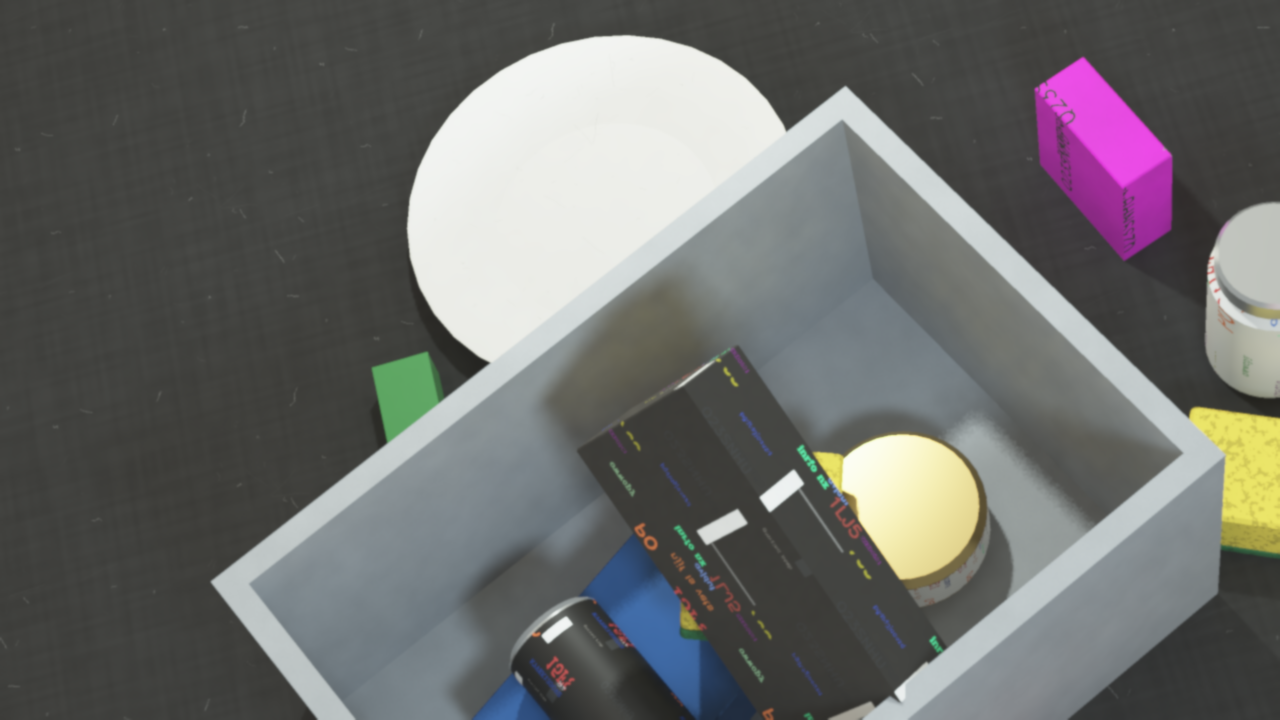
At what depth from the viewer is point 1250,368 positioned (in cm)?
139.7

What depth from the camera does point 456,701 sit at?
1.425 meters

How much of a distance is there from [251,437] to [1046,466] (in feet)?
1.388

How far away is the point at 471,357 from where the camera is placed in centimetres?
151.2

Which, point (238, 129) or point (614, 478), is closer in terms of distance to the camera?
point (614, 478)

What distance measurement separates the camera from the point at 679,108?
5.076ft

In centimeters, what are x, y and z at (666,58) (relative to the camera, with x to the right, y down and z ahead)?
(1.5, -16.6, 155.2)

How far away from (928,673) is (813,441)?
0.259m

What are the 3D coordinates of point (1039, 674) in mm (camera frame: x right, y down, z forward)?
(183, 144, 1289)

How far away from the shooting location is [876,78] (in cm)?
154.6

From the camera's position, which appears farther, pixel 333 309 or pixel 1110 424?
pixel 333 309

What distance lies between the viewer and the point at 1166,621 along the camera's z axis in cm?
136.4

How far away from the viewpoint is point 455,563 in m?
1.408

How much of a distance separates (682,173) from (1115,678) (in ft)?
1.205

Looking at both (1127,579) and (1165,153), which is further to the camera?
(1165,153)

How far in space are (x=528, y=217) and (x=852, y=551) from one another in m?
0.385

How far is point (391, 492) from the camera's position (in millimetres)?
1313

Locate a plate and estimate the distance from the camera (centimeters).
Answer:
(570,176), 154.6 centimeters
